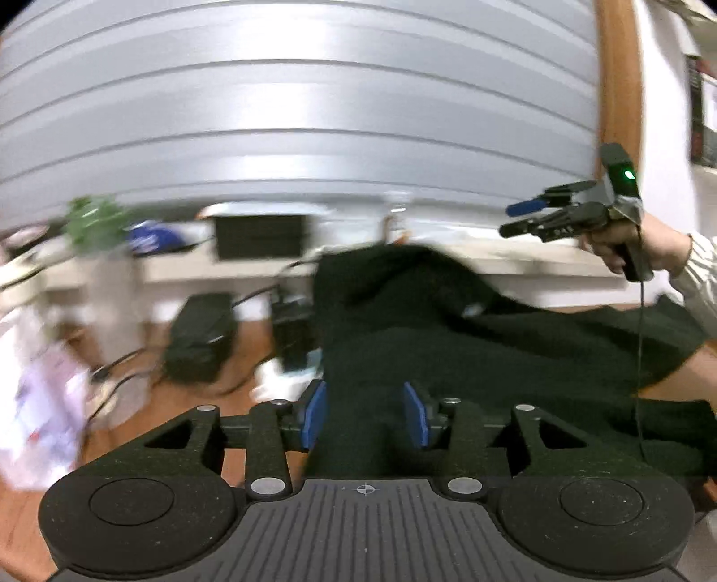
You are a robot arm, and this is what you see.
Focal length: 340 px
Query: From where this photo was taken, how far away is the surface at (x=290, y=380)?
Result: 33.5 cm.
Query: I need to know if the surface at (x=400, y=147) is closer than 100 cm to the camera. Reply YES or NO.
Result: YES.
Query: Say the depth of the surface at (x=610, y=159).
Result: 30.1 cm.
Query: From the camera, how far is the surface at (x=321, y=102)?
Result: 44.7 cm.
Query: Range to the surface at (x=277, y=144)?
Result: 45.6 cm.
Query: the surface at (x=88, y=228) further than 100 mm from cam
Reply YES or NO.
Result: YES.
